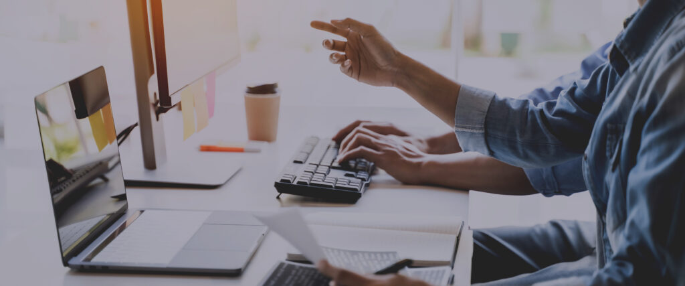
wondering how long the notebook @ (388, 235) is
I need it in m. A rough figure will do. Around 0.2 m
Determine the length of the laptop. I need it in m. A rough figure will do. Around 0.4 m
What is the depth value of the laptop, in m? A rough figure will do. Around 1.5 m
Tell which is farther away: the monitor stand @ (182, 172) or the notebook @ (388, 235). The monitor stand
